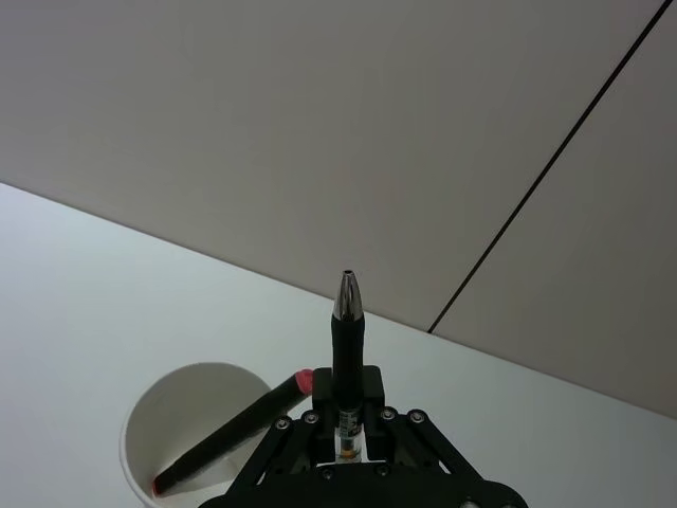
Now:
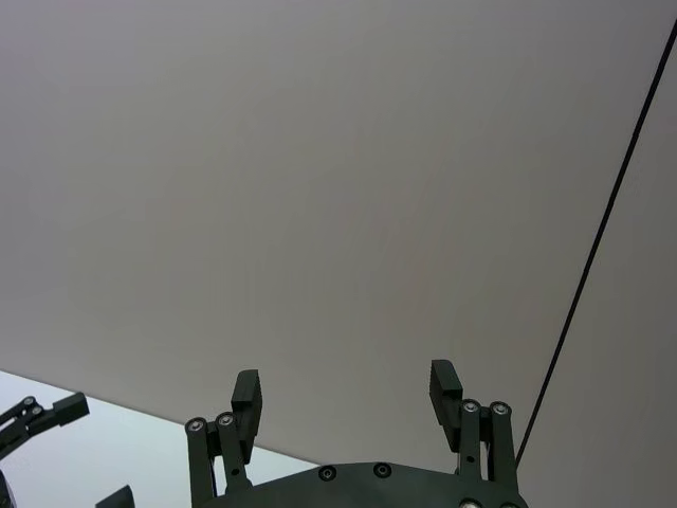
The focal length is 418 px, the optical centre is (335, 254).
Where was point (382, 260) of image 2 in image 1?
[372, 58]
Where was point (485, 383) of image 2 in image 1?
[451, 214]
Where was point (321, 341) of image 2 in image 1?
[284, 150]
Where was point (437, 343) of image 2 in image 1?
[413, 166]
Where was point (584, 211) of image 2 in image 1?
[626, 25]
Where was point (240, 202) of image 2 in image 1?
out of view
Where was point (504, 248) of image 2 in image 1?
[517, 62]
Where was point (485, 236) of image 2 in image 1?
[500, 43]
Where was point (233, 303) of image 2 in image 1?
[182, 91]
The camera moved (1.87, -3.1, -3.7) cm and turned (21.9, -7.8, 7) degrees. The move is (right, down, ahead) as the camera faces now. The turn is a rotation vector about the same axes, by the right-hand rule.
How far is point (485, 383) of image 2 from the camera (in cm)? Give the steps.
In image 1: (451, 214)
Lens distortion: small
With the camera's turn undone = (451, 214) rotated by (-21.9, 7.8, -7) degrees = (524, 360)
Shift in x = 524 - 485 = 39 px
Pixels from centre = 524 - 335 = 189 px
Depth = (focal length * move right - pixels from centre * move ahead) / shift = (418 * 1.87 - 189 * (-3.7)) / 39 = (781.66 - (-699.3)) / 39 = 1480.96 / 39 = 38.0 cm
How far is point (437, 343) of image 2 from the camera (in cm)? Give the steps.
In image 1: (413, 166)
Lens distortion: small
With the camera's turn undone = (413, 166) rotated by (-21.9, 7.8, -7) degrees = (471, 315)
Shift in x = 471 - 437 = 34 px
Pixels from centre = 471 - 335 = 136 px
Depth = (focal length * move right - pixels from centre * move ahead) / shift = (418 * 1.87 - 136 * (-3.7)) / 34 = (781.66 - (-503.2)) / 34 = 1284.86 / 34 = 37.8 cm
